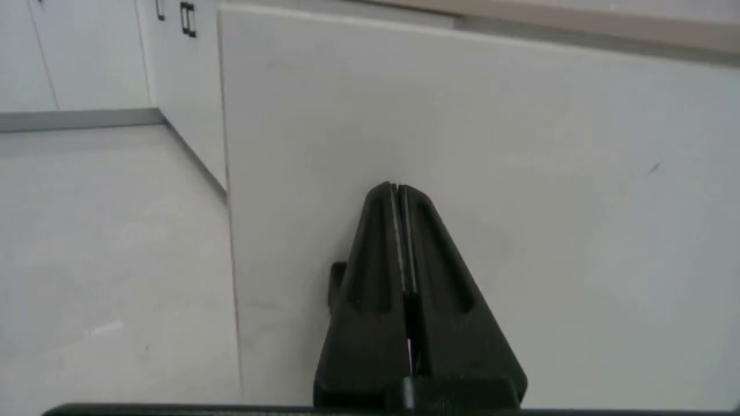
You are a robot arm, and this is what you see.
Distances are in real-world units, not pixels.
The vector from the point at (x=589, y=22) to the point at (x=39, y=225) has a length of 156.0cm.
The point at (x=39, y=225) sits 120.1cm from the camera.
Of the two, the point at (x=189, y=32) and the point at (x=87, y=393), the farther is the point at (x=189, y=32).
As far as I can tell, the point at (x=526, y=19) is 28.7cm from the camera.
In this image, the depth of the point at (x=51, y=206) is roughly 126.1cm.
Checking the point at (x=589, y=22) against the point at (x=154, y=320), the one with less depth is the point at (x=589, y=22).
